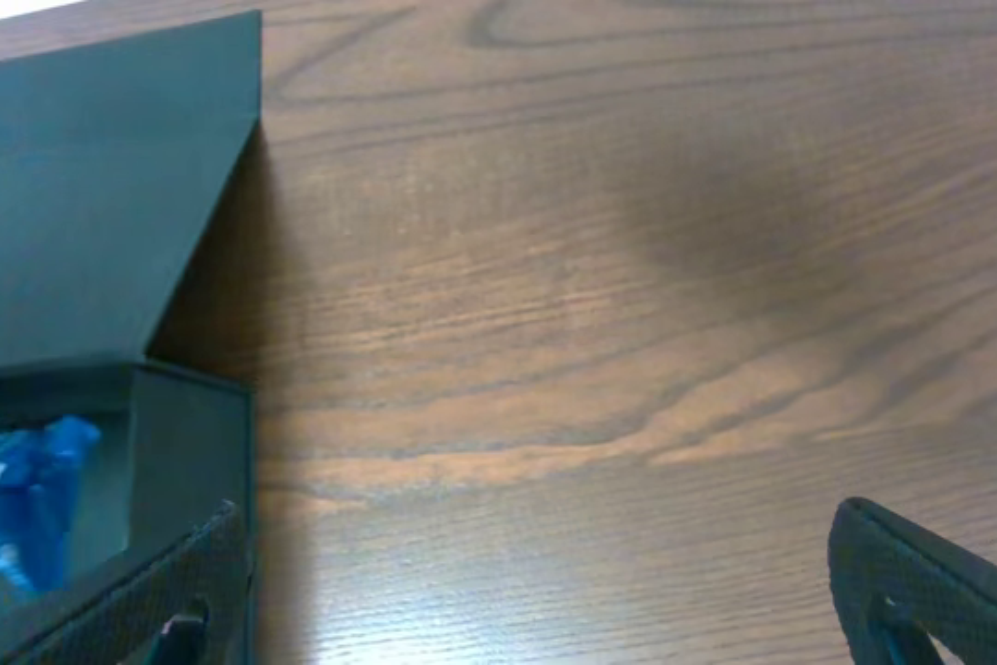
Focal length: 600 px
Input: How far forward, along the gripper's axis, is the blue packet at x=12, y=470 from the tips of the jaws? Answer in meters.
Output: I'd say 0.167 m.
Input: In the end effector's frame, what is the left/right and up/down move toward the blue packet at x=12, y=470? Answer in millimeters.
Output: Move 261 mm left and 116 mm down.
